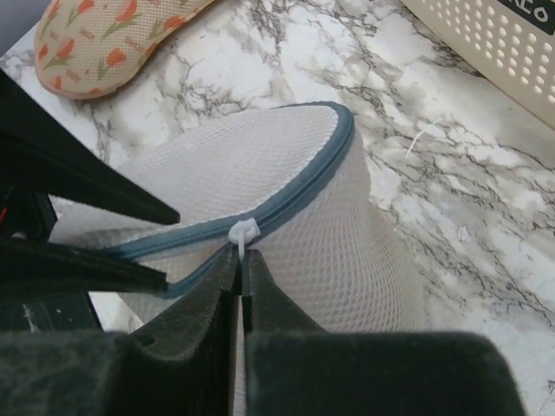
depth from camera for pixel column 437, row 18
32.7 cm.
depth from camera for pixel column 294, row 10
42.7 cm.
depth from camera for pixel column 398, row 123
34.3 cm.
depth from camera for pixel column 385, row 166
33.5 cm.
depth from camera for pixel column 183, row 43
47.2 cm.
depth from camera for pixel column 536, row 138
30.2 cm.
Quick sanity check: pixel column 323, row 52 more than 82 cm out from the camera?
No.
